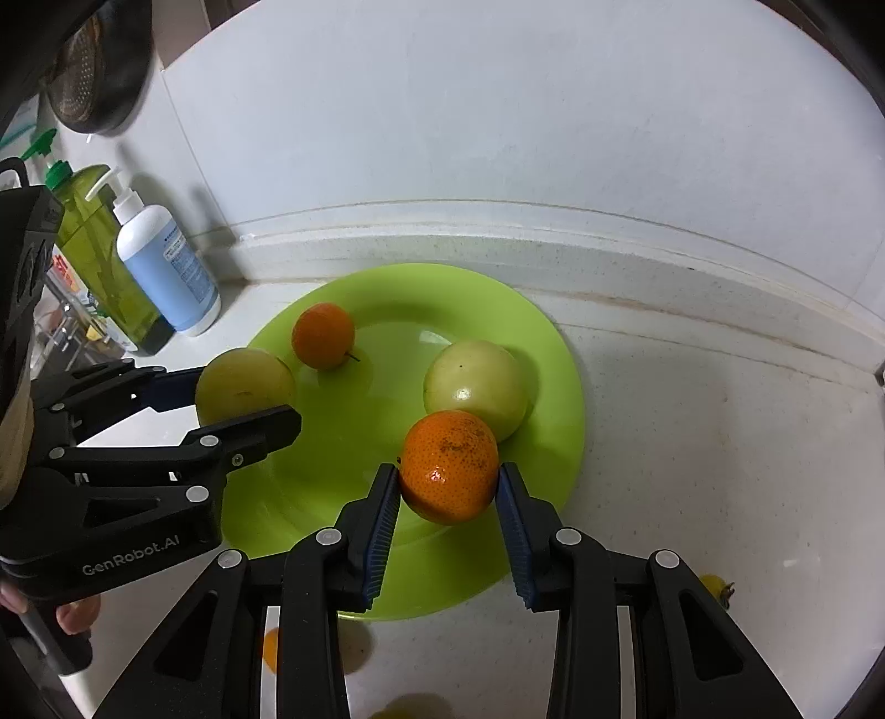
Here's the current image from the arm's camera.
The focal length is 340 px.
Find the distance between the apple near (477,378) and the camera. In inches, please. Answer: 5.6 inches
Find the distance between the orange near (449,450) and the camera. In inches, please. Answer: 4.2 inches
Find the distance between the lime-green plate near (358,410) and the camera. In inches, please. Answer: 7.4 inches
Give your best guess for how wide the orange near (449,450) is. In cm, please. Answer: 3.2 centimetres
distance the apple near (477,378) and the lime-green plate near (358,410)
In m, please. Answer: 0.081 metres
